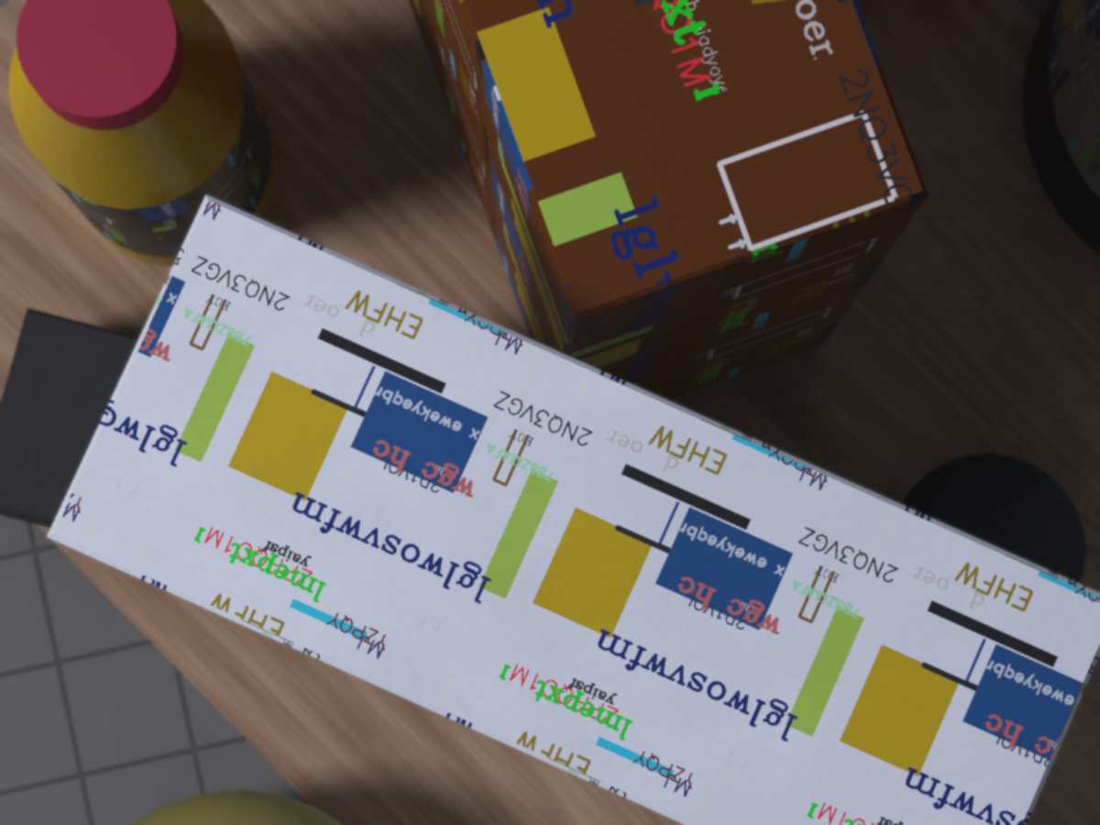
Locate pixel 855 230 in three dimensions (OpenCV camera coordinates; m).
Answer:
(0.052, -0.031, 0.554)

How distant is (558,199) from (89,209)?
170 millimetres

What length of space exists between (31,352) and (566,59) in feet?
0.647

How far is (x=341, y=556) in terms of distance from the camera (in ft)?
1.672

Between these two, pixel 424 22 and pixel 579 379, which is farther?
pixel 424 22

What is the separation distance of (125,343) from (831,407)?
0.528 feet

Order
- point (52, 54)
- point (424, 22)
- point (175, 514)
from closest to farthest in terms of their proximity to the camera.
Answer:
1. point (175, 514)
2. point (52, 54)
3. point (424, 22)

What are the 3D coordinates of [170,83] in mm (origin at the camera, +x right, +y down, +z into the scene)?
(-72, -62, 617)

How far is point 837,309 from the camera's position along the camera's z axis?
0.673 meters

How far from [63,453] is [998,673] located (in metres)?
0.257

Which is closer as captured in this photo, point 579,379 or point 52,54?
point 579,379

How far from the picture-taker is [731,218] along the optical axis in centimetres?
53.9

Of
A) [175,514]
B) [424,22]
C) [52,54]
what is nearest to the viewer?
[175,514]

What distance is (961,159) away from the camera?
0.745 m

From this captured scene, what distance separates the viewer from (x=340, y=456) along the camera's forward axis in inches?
20.13

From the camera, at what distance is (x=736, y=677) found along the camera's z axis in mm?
508

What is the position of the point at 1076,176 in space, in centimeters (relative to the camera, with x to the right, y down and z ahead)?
(11.5, -5.1, 71.0)

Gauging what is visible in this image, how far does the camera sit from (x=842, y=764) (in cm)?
50.6

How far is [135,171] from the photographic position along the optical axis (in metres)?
0.641

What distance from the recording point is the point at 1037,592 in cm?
50.9

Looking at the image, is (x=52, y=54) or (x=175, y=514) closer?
(x=175, y=514)

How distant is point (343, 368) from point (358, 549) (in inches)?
1.13

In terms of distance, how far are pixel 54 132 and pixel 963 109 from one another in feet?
0.728
